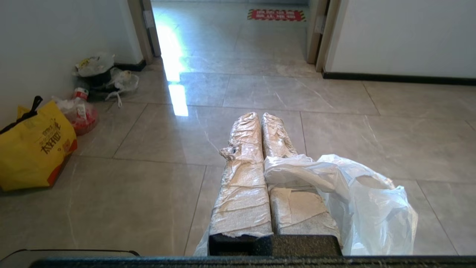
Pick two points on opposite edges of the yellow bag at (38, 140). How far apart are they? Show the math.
Physical span ≈ 33.9 cm
Edges: (38, 96), (38, 186)
Span in the image = 186 - 96 = 90 px
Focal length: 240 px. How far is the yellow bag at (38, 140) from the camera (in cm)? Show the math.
Depth = focal length · physical span / span in the image = 240 · 33.9 / 90 = 90.4 cm
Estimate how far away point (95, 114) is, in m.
1.18
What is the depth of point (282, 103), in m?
1.34
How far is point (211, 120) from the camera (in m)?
1.22
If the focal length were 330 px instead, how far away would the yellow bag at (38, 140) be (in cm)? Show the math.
Depth = focal length · physical span / span in the image = 330 · 33.9 / 90 = 124.3 cm
